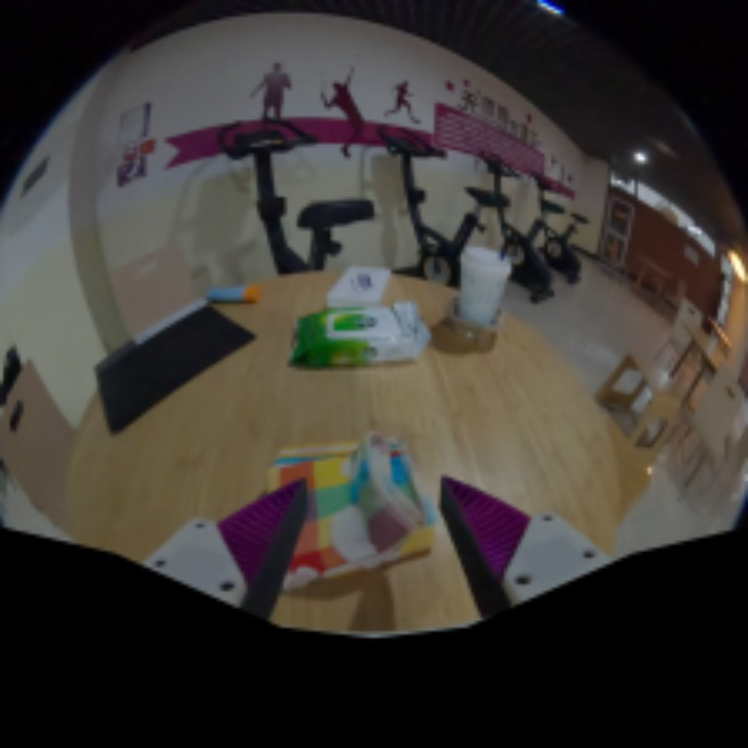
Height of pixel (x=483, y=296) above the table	0.086 meters
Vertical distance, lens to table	0.280 meters
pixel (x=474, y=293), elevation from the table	0.088 meters
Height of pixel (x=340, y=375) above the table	0.000 meters
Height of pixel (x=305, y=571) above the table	0.028 meters
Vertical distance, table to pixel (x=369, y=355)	0.018 meters
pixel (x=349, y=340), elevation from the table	0.036 meters
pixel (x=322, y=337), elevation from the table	0.034 meters
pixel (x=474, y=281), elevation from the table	0.109 meters
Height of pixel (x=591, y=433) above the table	0.000 meters
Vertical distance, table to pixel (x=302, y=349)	0.020 meters
